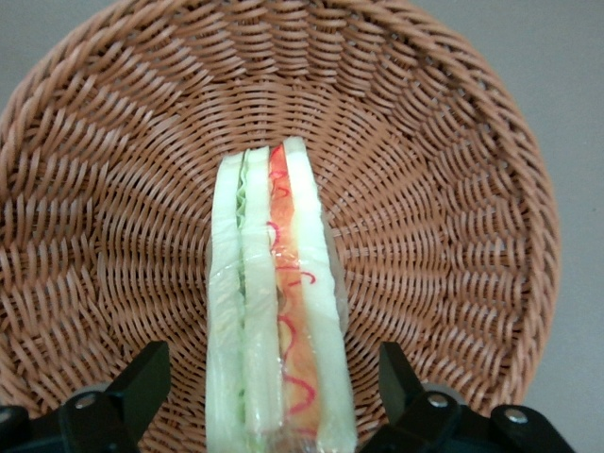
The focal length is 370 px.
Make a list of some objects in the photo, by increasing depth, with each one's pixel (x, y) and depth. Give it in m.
1. wrapped sandwich: [278, 380], 0.123 m
2. brown wicker basket: [437, 195], 0.225 m

